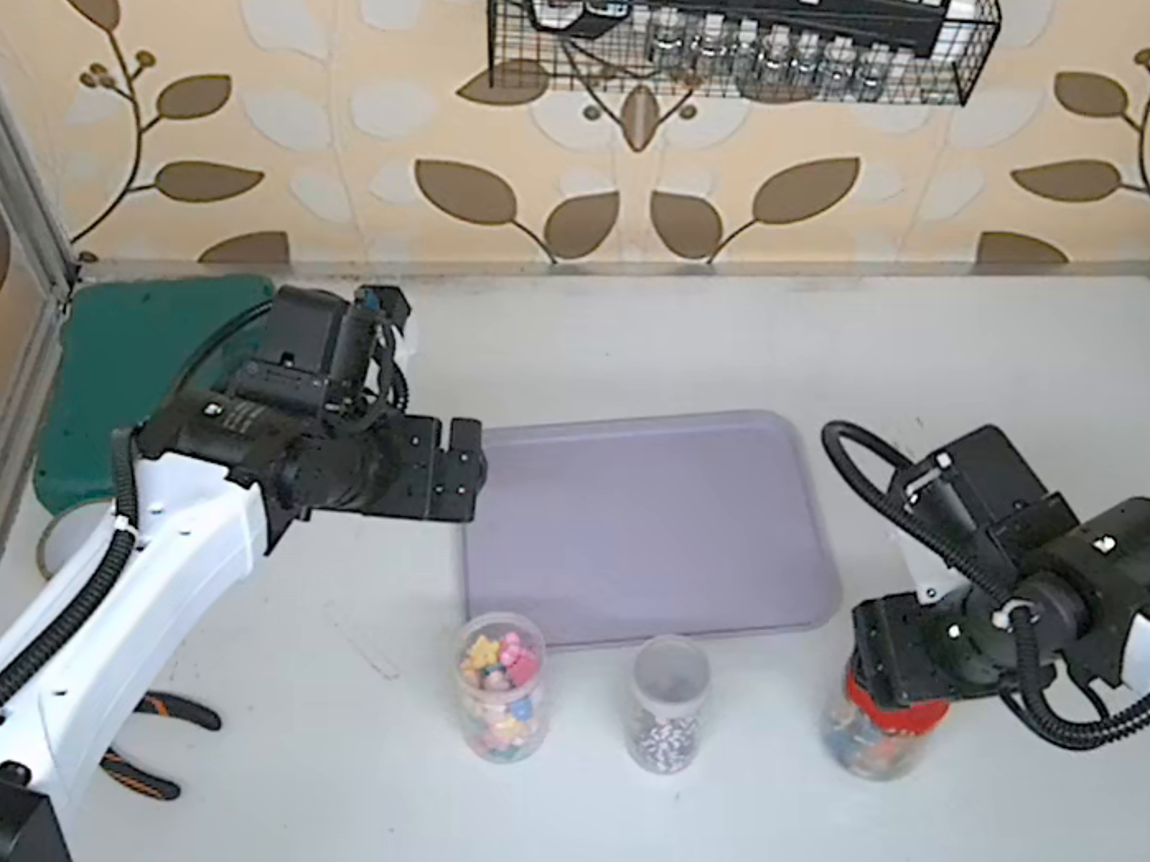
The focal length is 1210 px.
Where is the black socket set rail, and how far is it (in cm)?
(725, 5), 87.3 cm
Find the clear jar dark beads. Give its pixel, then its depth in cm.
(668, 684), 86.5 cm
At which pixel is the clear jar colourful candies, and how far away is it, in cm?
(501, 656), 86.6 cm
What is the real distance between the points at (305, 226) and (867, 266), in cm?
57.7
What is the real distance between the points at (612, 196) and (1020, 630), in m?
0.713
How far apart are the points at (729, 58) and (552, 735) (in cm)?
52.9
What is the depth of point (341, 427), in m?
0.694
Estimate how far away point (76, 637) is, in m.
0.487
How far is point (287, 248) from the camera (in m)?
1.247
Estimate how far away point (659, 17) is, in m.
0.898
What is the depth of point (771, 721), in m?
0.919
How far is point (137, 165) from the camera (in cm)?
117.2
